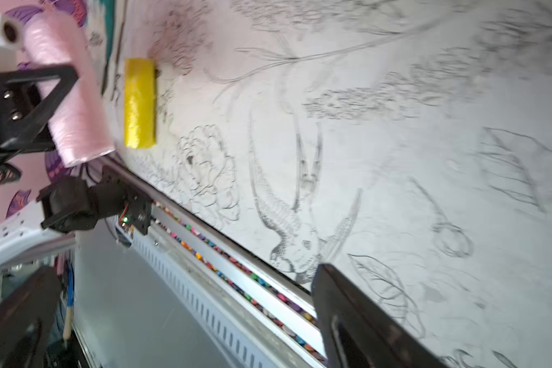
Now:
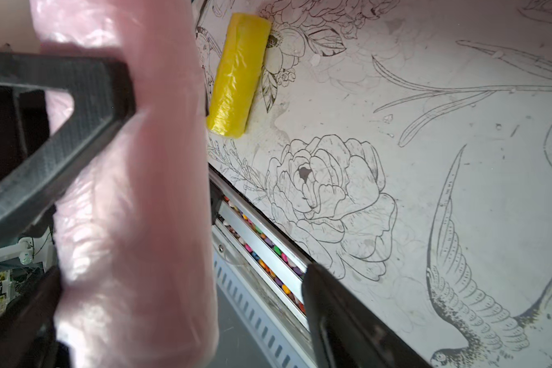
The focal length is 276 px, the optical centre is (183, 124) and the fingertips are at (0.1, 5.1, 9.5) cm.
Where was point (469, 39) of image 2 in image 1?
[238, 46]
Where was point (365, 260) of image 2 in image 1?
[229, 208]
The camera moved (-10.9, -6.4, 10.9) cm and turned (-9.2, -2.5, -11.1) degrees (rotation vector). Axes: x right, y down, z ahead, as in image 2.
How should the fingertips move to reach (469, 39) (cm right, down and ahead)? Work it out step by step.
Same point in image 1: (238, 46)
Lens distortion: small
Corrected for the turn = (238, 46) rotated by (9.2, 2.5, 11.1) degrees = (274, 9)
Disparity in x = 274 − 469 = -195 px
Pixels from centre = 274 − 183 = 91 px
Depth = (focal length × move right − pixels from centre × move ahead) ÷ disparity = (276 × (-10.9) − 91 × 10.9) ÷ (-195) = (-3008.4 − 991.9) ÷ (-195) = -4000.3 ÷ (-195) = 20.5 cm
Right of the camera ≈ 21.3 cm
Down from the camera ≈ -5.9 cm
From the fingertips = (right, down, depth) − fingertips = (21.3, -5.9, 20.5) − (0.1, 5.1, 9.5) = (21.2, -11.0, 11.0) cm
Between the fingers? no
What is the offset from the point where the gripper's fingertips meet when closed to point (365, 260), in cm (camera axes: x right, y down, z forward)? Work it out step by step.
Same point in image 1: (229, 208)
Lens distortion: small
Corrected for the turn = (229, 208) rotated by (9.2, 2.5, 11.1) degrees = (227, 170)
Disparity in x = 227 − 365 = -138 px
Pixels from centre = 227 − 183 = 44 px
Depth = (focal length × move right − pixels from centre × move ahead) ÷ disparity = (276 × (-10.9) − 44 × 10.9) ÷ (-138) = (-3008.4 − 479.6) ÷ (-138) = -3488 ÷ (-138) = 25.3 cm
Right of the camera ≈ 16.7 cm
Down from the camera ≈ 11.7 cm
From the fingertips = (right, down, depth) − fingertips = (16.7, 11.7, 25.3) − (0.1, 5.1, 9.5) = (16.6, 6.6, 15.8) cm
Between the fingers? no
